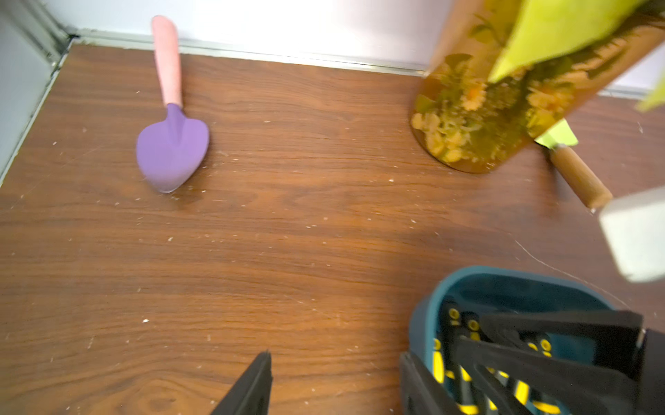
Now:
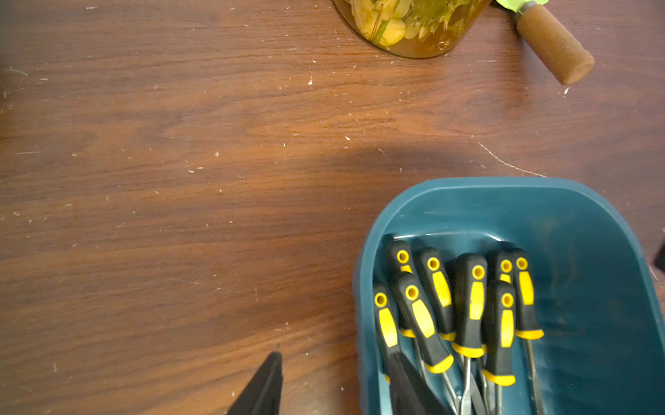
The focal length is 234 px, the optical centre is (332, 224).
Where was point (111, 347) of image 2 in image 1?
[243, 332]
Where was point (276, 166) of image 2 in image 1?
[362, 232]
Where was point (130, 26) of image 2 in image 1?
[286, 133]
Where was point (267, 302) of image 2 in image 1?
[345, 328]
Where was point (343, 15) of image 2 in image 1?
[418, 139]
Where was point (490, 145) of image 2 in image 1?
[524, 244]
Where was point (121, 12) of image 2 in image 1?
[283, 125]
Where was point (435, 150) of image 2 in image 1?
[478, 241]
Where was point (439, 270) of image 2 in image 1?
[477, 330]
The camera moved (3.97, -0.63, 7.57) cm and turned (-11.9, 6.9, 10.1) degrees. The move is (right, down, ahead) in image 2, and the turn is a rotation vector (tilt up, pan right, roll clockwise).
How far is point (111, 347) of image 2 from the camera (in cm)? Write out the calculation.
In image 1: (243, 332)
Lens distortion: small, but non-square pixels can throw off triangulation
Depth by eye ~ 13.7 cm
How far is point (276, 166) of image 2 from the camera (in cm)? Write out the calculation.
In image 1: (362, 232)
Lens distortion: small
Corrected for the turn = (362, 232) rotated by (11.9, -6.9, -10.1) degrees = (331, 180)
Parallax in x = 331 - 276 = 55 px
Pixels from centre = 331 - 332 = -1 px
Depth = (focal length * move right - pixels from centre * move ahead) / parallax = (234 * 3.97 - (-1) * 7.57) / 55 = (928.98 - (-7.57)) / 55 = 936.55 / 55 = 17.0 cm
